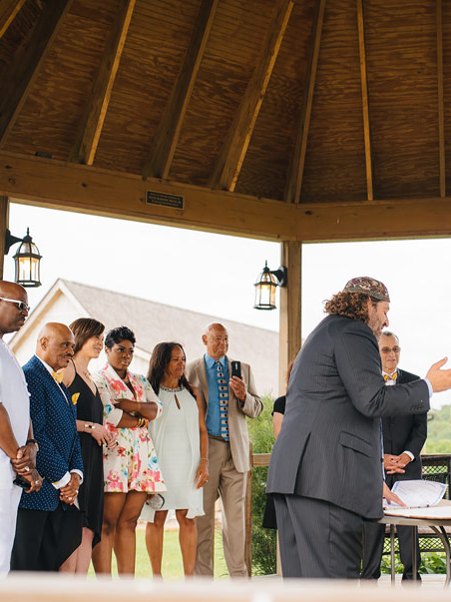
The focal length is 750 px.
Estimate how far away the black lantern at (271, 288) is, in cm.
607.4
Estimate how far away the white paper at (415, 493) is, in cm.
335.0
